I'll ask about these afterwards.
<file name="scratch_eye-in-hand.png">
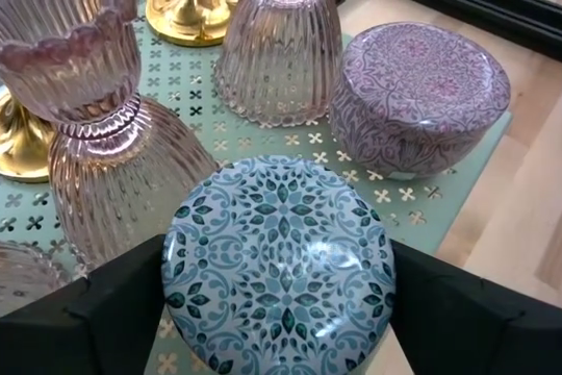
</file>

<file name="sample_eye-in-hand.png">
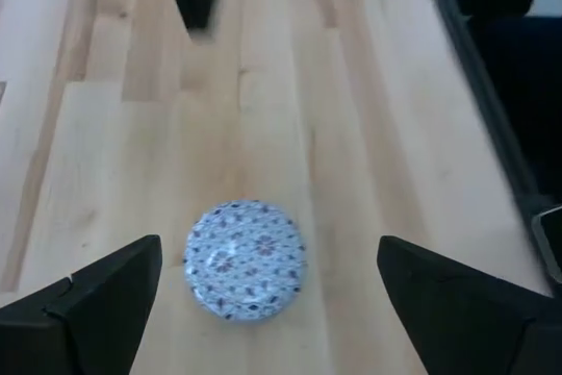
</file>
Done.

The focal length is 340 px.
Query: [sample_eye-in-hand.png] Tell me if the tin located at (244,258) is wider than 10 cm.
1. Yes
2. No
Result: 2. No
